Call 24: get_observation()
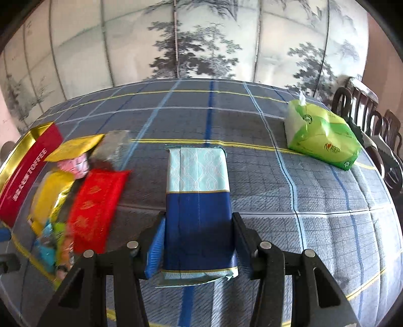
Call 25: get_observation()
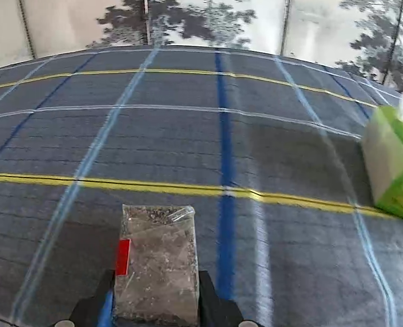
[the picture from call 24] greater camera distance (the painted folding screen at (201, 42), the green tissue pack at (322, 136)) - the painted folding screen
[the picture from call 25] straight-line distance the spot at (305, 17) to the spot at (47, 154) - 39 inches
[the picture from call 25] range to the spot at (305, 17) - 32 inches
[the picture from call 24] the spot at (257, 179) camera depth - 7 inches
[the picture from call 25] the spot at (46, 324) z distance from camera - 4 inches
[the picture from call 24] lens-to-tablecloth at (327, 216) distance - 5 inches
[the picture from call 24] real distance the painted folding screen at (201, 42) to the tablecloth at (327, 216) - 38 inches
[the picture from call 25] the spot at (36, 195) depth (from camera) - 6 inches
